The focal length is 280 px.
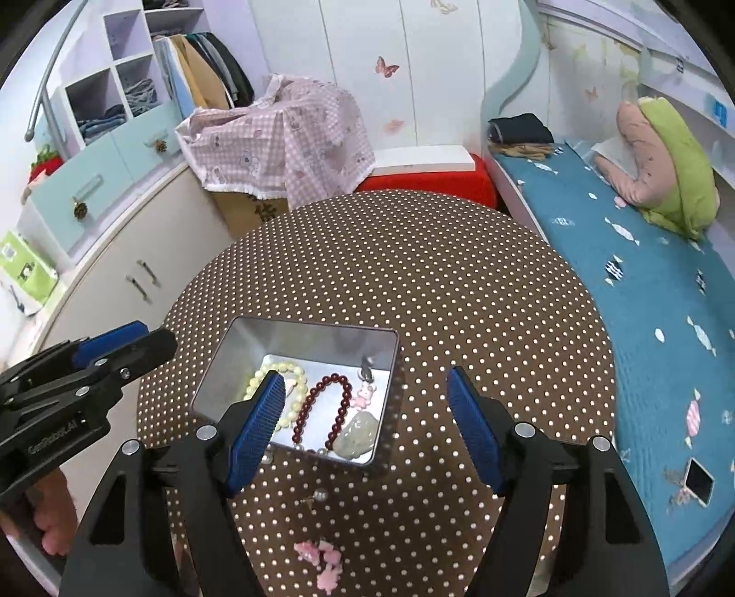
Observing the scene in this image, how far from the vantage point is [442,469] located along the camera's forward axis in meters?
0.183

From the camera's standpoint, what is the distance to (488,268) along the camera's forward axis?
304mm

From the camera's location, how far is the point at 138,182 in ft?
2.389

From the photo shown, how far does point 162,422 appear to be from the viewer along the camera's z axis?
24.3 centimetres

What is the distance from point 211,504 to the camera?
4.6 centimetres

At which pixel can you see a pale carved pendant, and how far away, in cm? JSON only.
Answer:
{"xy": [358, 434], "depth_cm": 21.0}

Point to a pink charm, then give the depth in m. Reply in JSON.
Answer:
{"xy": [363, 396], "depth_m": 0.230}

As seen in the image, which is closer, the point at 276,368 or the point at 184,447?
the point at 184,447

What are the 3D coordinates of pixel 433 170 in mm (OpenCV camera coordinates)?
(349, -667, 1257)

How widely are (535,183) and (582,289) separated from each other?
95.6 centimetres

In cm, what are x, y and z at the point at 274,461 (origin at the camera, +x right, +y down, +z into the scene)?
(-7.4, 13.3, 20.8)

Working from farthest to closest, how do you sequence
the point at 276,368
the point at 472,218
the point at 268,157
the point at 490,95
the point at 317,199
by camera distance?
the point at 490,95 → the point at 317,199 → the point at 268,157 → the point at 472,218 → the point at 276,368

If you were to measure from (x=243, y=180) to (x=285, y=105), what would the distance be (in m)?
0.317

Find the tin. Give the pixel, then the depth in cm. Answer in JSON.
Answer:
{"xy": [275, 335], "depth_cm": 23.8}

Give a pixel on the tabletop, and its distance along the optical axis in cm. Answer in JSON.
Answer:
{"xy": [459, 284], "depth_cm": 29.7}

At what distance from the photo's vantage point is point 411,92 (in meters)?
1.192

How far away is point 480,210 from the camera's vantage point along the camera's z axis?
0.381 m

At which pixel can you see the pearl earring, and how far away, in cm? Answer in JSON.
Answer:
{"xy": [320, 495], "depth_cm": 17.9}

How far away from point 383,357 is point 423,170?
1292 mm

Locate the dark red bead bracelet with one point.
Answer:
[321, 404]

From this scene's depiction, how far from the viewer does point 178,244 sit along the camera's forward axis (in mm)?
865

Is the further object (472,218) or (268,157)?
(268,157)

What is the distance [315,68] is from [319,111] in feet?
1.775
